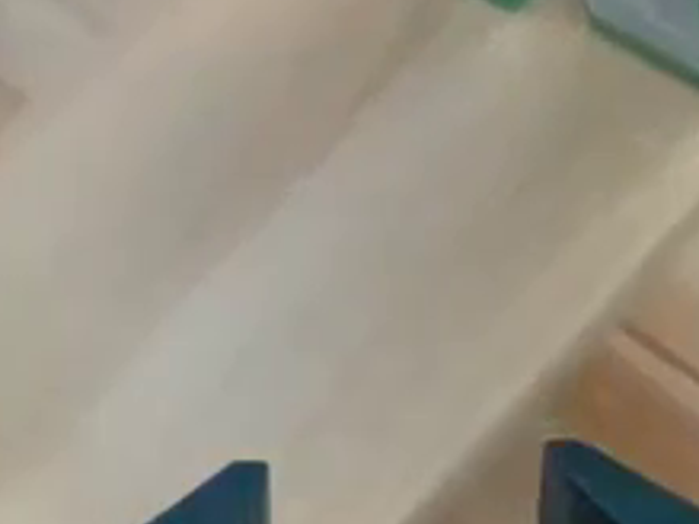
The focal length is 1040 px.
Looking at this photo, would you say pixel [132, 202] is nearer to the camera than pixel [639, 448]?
yes

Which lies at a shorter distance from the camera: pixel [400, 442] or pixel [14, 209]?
pixel [400, 442]

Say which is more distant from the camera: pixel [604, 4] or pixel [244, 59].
pixel [244, 59]

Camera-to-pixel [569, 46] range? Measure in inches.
10.8

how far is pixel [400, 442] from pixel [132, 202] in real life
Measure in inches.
4.6

